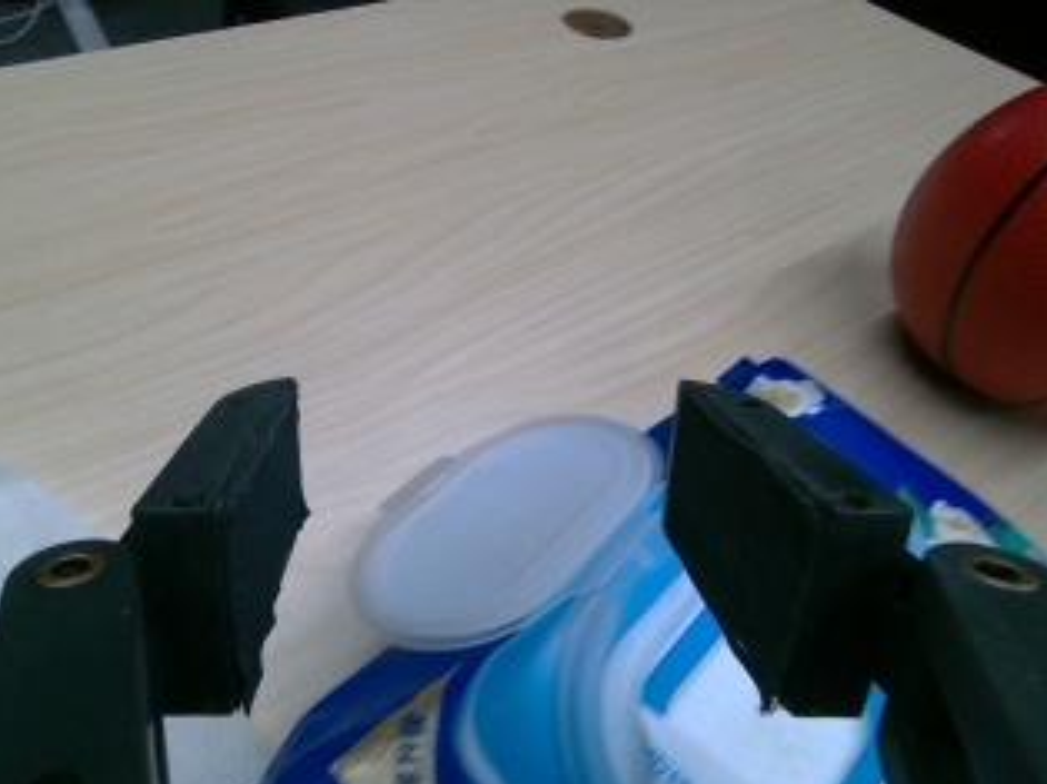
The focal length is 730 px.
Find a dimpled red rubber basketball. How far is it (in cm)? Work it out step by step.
Position in the image: (1011, 241)
Endpoints: (1011, 101), (1011, 402)
Apparent span = 402 - 101 = 301 px
Real span ≈ 11.1 cm
Distance = focal length · real span / apparent span = 730 · 11.1 / 301 = 26.9 cm
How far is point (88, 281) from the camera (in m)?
0.300
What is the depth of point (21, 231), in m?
0.317
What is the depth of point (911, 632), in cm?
6.7
